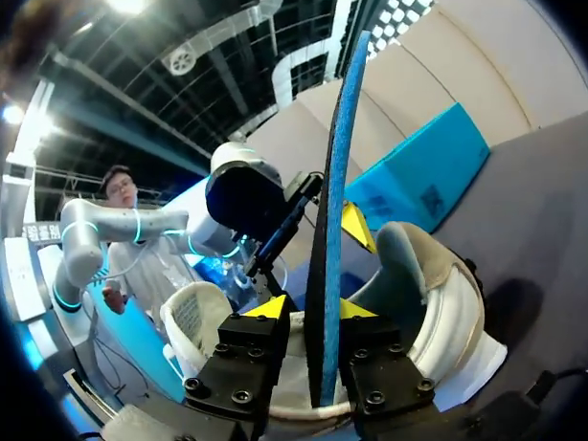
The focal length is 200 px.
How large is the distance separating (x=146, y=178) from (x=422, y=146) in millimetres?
6238

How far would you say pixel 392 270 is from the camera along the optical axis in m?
0.108

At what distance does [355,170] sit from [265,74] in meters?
4.395

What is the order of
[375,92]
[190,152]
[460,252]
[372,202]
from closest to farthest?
[460,252] < [372,202] < [375,92] < [190,152]

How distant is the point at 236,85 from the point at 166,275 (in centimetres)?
504.5

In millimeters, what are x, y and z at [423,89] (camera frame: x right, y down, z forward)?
(1369, -1448, 1506)

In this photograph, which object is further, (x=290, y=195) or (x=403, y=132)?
(x=403, y=132)

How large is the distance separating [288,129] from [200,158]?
4.889 meters

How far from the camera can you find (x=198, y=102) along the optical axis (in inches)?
153.19

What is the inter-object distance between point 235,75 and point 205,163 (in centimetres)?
293.8

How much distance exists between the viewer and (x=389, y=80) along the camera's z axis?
165.4cm

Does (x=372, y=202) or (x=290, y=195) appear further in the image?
(x=372, y=202)

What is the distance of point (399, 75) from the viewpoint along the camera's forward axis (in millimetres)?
1568

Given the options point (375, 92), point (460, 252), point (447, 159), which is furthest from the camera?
point (375, 92)

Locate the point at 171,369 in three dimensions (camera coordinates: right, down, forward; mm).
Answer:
(-1417, 1643, 1474)

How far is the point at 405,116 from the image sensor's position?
174.6cm

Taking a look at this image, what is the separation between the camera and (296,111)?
5.739ft

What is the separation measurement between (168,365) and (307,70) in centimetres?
687.5

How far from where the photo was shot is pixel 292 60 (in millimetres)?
3978

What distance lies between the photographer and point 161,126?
3731 millimetres

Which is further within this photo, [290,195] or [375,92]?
[375,92]

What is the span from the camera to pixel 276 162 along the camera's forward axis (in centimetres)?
188.0

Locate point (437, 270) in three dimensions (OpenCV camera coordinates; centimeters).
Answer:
(6.3, 2.2, 7.1)
